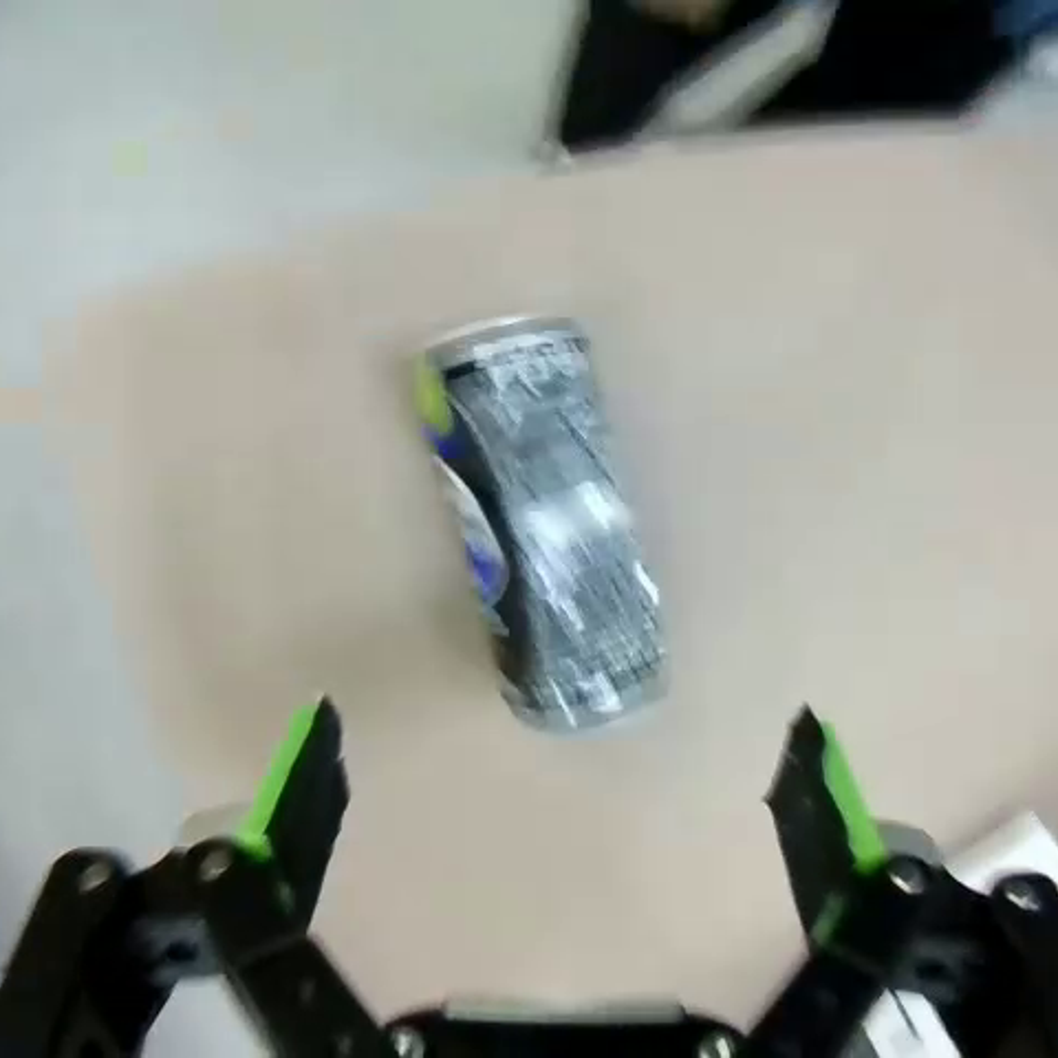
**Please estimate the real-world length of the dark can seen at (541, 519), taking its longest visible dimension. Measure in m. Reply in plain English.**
The longest visible dimension of the dark can seen at (541, 519) is 0.118 m.

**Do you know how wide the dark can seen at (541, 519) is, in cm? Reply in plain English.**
To grasp the dark can seen at (541, 519), the gripper must open about 4.8 cm.

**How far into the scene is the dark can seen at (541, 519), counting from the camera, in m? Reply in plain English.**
In camera coordinates, the dark can seen at (541, 519) has a depth of 0.220 m.

